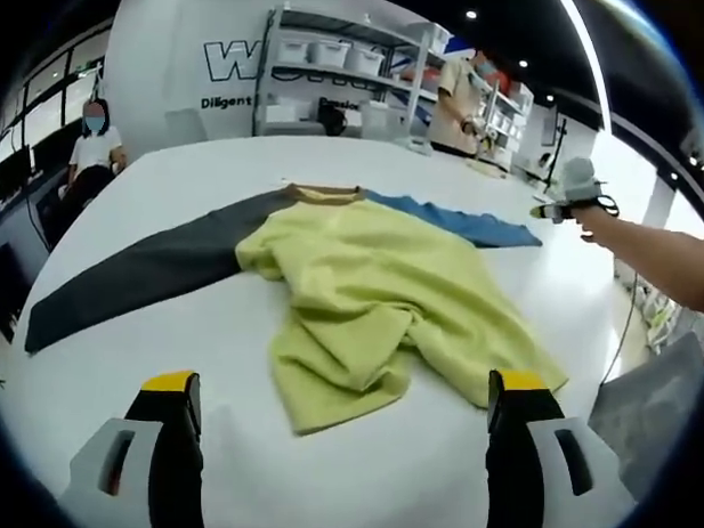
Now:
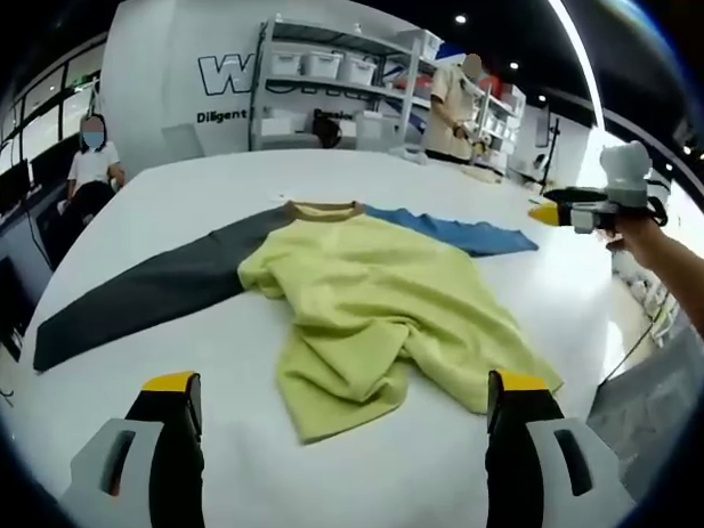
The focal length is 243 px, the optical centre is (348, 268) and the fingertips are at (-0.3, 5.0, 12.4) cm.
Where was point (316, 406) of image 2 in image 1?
[313, 395]
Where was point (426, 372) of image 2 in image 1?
[429, 362]
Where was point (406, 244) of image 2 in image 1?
[410, 231]
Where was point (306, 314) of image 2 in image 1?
[305, 295]
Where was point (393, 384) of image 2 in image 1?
[394, 374]
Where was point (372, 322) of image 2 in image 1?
[374, 306]
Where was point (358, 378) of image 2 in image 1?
[358, 365]
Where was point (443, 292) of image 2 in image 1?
[448, 280]
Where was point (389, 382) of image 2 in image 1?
[391, 371]
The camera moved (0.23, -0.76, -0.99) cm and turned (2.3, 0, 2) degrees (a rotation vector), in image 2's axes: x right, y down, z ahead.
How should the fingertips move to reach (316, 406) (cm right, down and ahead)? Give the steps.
Match in image 1: (313, 395)
Lens distortion: too large to triangulate
Depth ≈ 14.8 cm
Right of the camera ≈ -2.2 cm
Down from the camera ≈ 9.6 cm
From the fingertips = (right, down, depth) − fingertips = (-2.2, 9.6, 14.8) − (-0.3, 5.0, 12.4) = (-1.9, 4.6, 2.4) cm
Would the fingertips close on that exact spot? no
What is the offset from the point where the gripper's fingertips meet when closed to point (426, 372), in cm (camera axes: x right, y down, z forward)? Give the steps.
Match in image 1: (429, 362)
Lens distortion: small
Corrected for the turn = (429, 362) rotated by (-2.3, 0, -2) degrees = (434, 370)
Shift in x = 434 − 426 = 8 px, too small to triangulate
Depth ≈ 17.5 cm
Right of the camera ≈ 6.3 cm
Down from the camera ≈ 8.4 cm
From the fingertips = (right, down, depth) − fingertips = (6.3, 8.4, 17.5) − (-0.3, 5.0, 12.4) = (6.6, 3.4, 5.1) cm
Would the fingertips close on that exact spot? no
